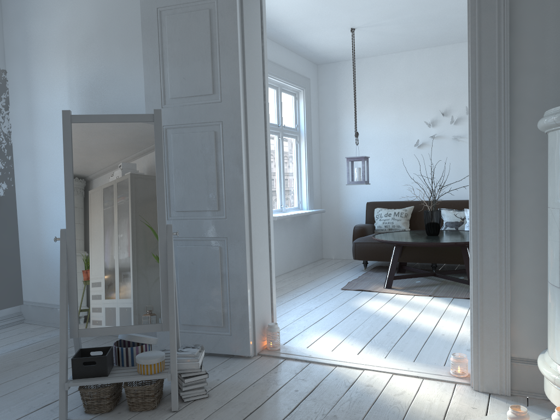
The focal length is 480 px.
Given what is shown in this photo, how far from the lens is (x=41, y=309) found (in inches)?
158

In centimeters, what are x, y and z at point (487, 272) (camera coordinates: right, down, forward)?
(103, 26, 241)

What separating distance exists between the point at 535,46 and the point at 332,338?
2164 mm

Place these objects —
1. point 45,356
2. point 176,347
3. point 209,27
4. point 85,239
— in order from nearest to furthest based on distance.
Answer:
point 85,239
point 176,347
point 209,27
point 45,356

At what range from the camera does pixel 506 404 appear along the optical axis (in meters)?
2.31

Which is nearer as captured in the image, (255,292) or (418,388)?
(418,388)

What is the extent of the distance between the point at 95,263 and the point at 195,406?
87 cm

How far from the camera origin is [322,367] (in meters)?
2.86

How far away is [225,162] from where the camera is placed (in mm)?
2990

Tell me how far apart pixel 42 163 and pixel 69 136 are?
1.70 meters

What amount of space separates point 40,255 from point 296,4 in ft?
10.6

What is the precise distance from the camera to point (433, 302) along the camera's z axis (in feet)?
14.1

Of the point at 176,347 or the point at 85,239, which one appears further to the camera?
the point at 176,347

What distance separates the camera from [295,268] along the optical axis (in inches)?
248

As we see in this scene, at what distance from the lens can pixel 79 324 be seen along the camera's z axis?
2.42 metres

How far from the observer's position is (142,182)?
8.16 ft

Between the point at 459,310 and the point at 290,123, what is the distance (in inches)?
133

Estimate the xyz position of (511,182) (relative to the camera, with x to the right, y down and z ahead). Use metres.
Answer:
(1.14, -0.18, 2.38)

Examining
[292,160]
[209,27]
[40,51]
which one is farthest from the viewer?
[292,160]

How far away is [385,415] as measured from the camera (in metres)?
2.24

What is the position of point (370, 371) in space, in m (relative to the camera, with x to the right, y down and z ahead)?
(0.52, 0.87, 2.78)

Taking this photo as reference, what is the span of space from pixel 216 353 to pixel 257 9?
2.22 meters

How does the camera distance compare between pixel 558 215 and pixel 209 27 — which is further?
pixel 209 27
